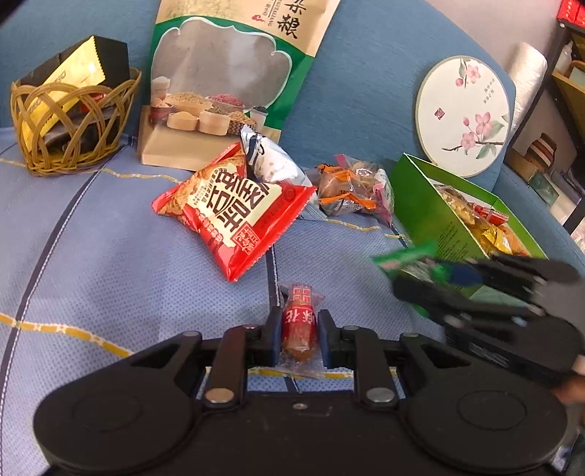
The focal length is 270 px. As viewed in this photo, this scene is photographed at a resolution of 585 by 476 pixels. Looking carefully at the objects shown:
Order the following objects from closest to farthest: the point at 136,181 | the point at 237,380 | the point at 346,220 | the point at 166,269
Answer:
the point at 237,380
the point at 166,269
the point at 136,181
the point at 346,220

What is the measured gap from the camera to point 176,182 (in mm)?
214

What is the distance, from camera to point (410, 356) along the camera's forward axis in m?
0.081

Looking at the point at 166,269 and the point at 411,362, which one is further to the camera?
the point at 166,269

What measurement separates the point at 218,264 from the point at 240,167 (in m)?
0.072

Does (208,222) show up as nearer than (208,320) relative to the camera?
No

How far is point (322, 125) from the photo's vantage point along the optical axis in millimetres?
312

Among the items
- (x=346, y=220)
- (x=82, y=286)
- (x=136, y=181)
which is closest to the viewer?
(x=82, y=286)

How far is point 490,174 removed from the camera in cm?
41.4

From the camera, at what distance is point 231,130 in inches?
8.88

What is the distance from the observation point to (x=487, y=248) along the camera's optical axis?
291 millimetres

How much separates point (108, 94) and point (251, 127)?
138mm

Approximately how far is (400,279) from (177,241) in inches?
6.04

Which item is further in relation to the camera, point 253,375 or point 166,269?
point 166,269

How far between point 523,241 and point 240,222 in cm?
48.7

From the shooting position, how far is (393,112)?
0.320 metres

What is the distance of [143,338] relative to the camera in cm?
11.5

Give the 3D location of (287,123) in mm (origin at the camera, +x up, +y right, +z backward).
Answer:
(153, -15, -300)

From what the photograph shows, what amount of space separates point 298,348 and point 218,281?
68mm

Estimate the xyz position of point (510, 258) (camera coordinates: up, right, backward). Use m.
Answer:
(-0.006, 0.164, -0.166)

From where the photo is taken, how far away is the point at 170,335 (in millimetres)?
125

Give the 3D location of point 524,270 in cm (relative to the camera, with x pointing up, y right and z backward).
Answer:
(-1.4, 16.7, -15.1)

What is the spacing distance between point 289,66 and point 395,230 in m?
0.217
